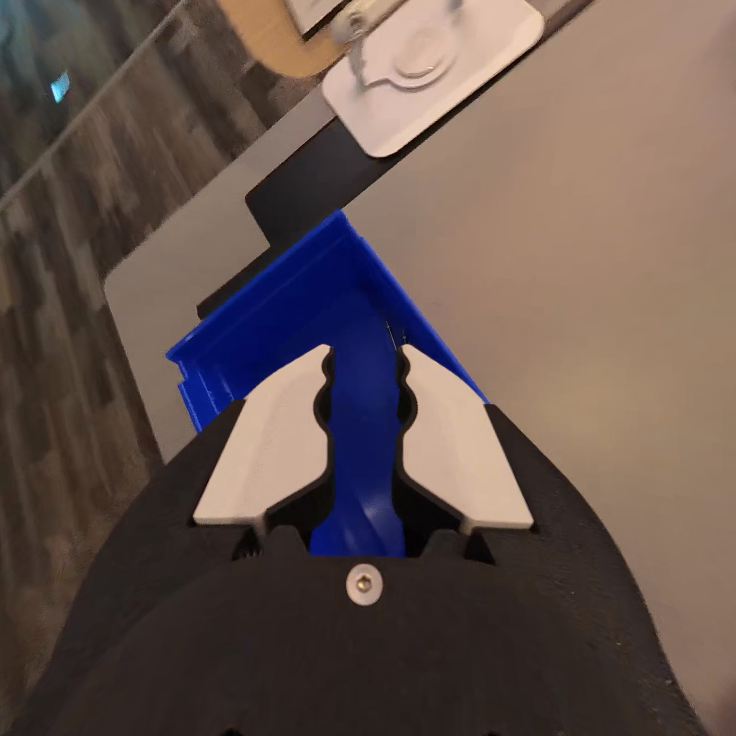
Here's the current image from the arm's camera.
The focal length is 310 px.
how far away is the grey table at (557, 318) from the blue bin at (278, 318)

Somewhere around 277 mm.

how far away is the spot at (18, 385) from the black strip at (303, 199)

Somewhere around 2301 mm.

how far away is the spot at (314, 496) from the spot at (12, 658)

Somewhere around 2478 mm.

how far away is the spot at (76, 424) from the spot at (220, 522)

Somewhere around 2044 mm.

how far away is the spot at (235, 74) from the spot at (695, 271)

Somewhere around 2084 mm.

